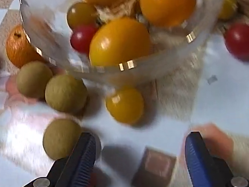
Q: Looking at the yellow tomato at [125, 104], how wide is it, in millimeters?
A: Maybe 21 millimeters.
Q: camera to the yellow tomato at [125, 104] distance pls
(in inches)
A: Roughly 4.9 inches.
